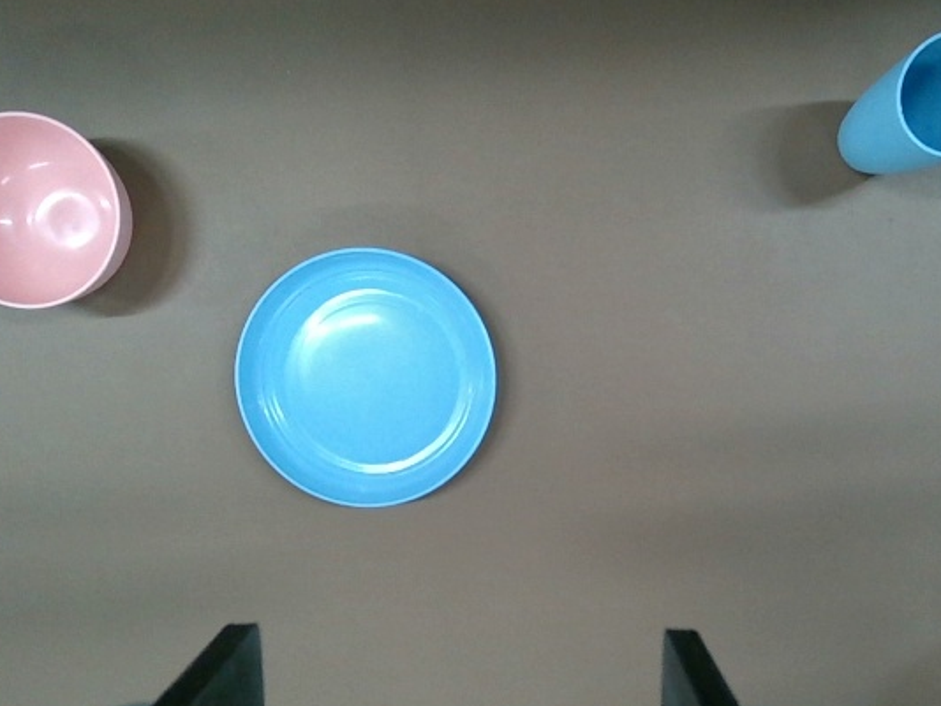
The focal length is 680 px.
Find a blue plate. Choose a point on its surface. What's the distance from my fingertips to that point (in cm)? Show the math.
Where the fingertips would meet: at (468, 645), depth ≈ 16.4 cm
Blue plate: at (367, 377), depth ≈ 54.0 cm
Ahead = object depth - fingertip depth = 54.0 - 16.4 = 37.6 cm
Right of the fingertips ≈ -10.5 cm
Down from the fingertips ≈ -7.5 cm
Distance = √(ahead² + right² + down²) = √(37.6² + (-10.5)² + (-7.5)²) = 39.8 cm
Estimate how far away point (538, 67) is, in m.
0.52
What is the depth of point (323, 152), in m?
0.53
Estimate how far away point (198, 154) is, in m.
0.53
